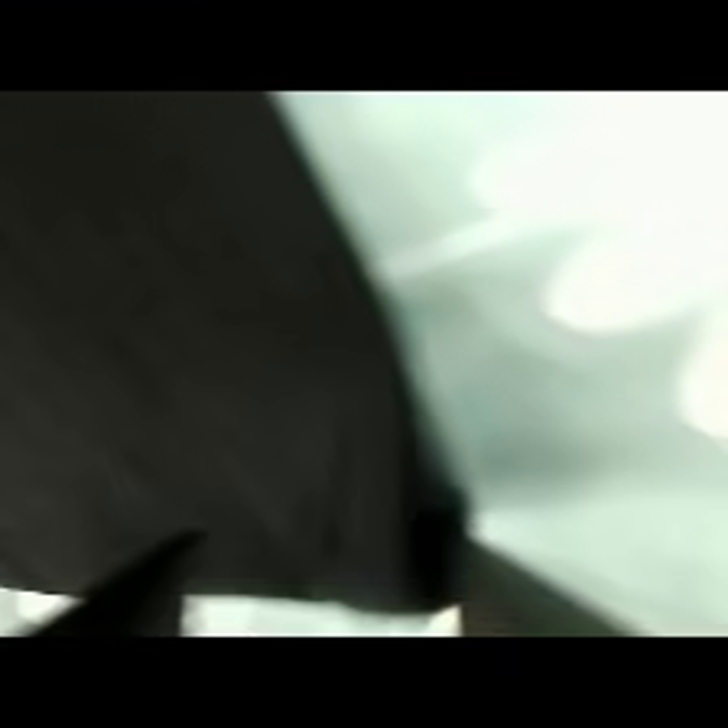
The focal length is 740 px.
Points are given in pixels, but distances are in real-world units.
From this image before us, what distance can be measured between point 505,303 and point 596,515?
0.188ft

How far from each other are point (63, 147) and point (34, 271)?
4.5 cm

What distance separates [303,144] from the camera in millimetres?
147

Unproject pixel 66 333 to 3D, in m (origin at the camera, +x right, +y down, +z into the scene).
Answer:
(-0.074, -0.021, 0.221)

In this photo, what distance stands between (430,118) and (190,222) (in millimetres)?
67

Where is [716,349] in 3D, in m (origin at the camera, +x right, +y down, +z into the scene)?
(0.071, -0.010, 0.132)

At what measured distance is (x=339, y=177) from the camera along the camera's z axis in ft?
0.485

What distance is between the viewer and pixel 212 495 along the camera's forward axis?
0.784 feet

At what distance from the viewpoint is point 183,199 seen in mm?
169

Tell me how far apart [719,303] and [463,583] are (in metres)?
0.084

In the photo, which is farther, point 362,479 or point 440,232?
point 362,479

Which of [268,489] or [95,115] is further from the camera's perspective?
[268,489]

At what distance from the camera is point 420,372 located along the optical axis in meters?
0.170

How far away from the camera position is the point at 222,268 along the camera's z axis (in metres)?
0.177

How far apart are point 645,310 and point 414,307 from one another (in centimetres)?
4.6

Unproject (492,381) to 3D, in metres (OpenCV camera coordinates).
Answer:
(0.038, -0.005, 0.161)

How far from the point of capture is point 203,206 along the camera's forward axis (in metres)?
0.168

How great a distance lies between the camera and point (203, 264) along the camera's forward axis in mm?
179

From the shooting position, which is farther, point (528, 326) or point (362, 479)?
point (362, 479)

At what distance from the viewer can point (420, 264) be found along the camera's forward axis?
0.497 feet

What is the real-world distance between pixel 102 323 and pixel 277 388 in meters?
0.056
